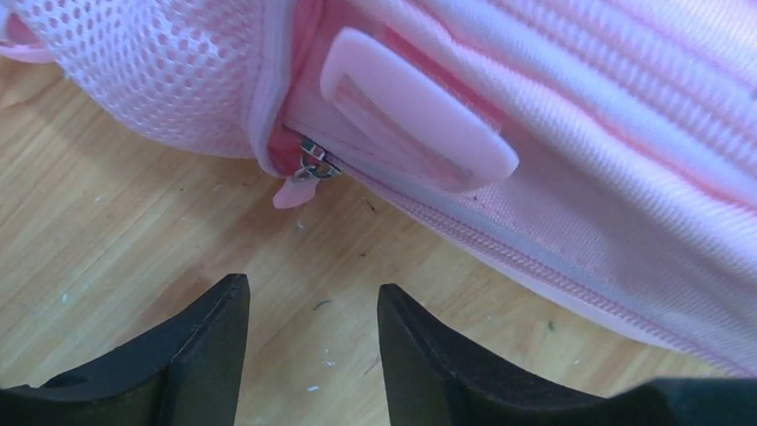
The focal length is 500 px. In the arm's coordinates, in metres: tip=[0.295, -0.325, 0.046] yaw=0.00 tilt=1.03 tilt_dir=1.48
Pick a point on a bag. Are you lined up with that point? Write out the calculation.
Bag: at (544, 89)
Where the gripper would land if lowered vertically: (296, 293)
Gap right in the picture ~ 0.025 m
Gap up in the picture ~ 0.030 m
Picture right, in the arm's axes = (cos(yaw), sin(yaw)) = (cos(0.00), sin(0.00)) = (1.000, 0.000)
Picture up, in the arm's axes = (-sin(yaw), cos(yaw)) = (0.000, 1.000)
Move = gap right * picture right + gap up * picture up = 0.025 * (1.000, 0.000) + 0.030 * (0.000, 1.000) = (0.025, 0.030) m
Target = tip + move = (0.295, -0.325) + (0.025, 0.030) = (0.320, -0.295) m
Length of the move = sqrt(0.025**2 + 0.030**2) = 0.039 m
Lined up (within 0.02 m)? 0.039 >= 0.02, so no
